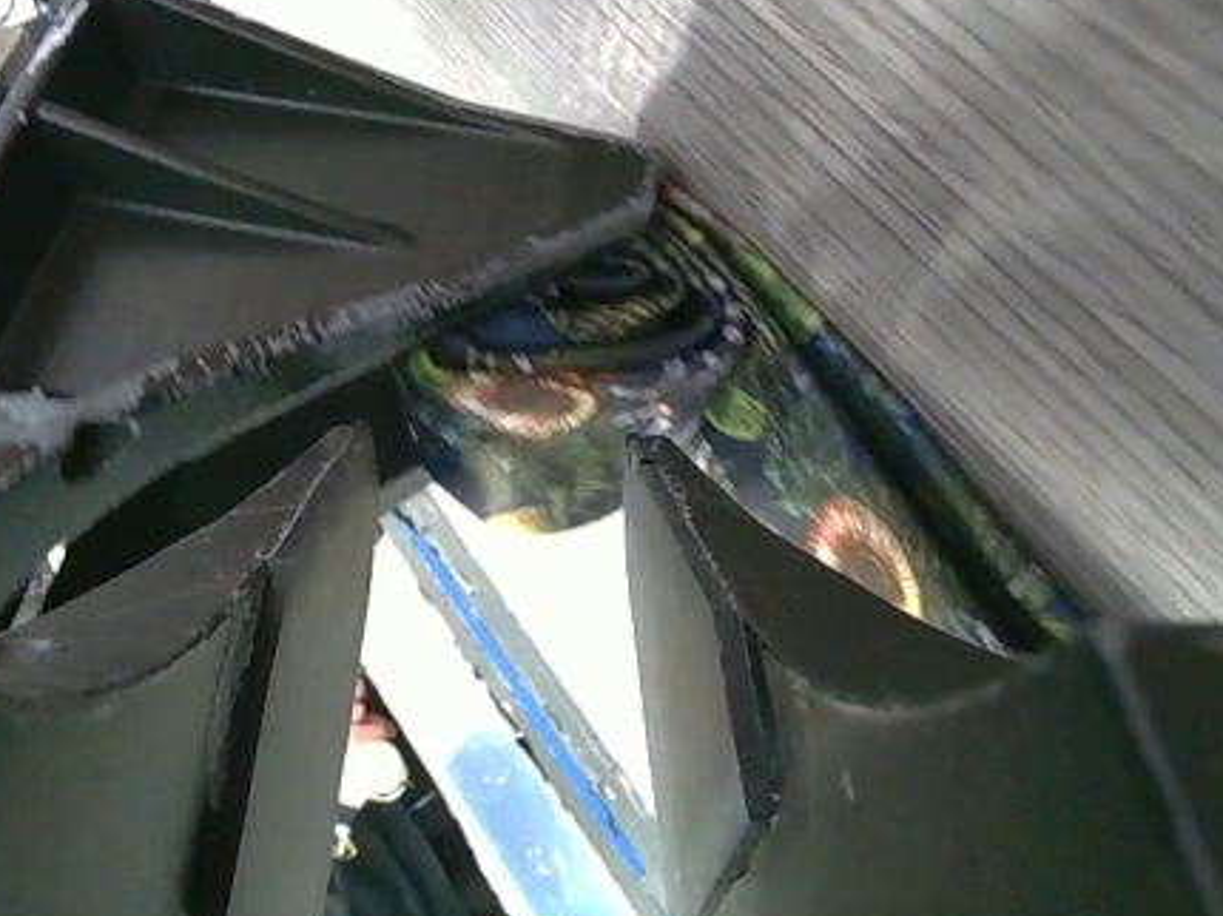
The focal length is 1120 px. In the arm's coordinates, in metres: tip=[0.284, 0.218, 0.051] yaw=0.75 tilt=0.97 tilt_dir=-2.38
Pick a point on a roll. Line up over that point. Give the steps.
Roll: at (553, 385)
Going straight down, the gripper lands at: (726, 322)
Offset right in the picture ≈ 0.000 m
Offset up in the picture ≈ 0.009 m, ignoring height (the point only appears below the landing spot because of the viewpoint)
Picture right, in the arm's axes = (cos(yaw), sin(yaw)) = (cos(0.75), sin(0.75)) = (0.732, 0.682)
Picture up, in the arm's axes = (-sin(yaw), cos(yaw)) = (-0.682, 0.732)
Move = offset right · picture right + offset up · picture up = 0.000 · (0.732, 0.682) + 0.009 · (-0.682, 0.732) = (-0.006, 0.007) m
New position = tip + move = (0.284, 0.218) + (-0.006, 0.007) = (0.278, 0.225) m
Length of the move = √((-0.006)² + 0.007²) = 0.009 m
Lined up before the move (within 0.02 m)? 0.009 < 0.02, so yes
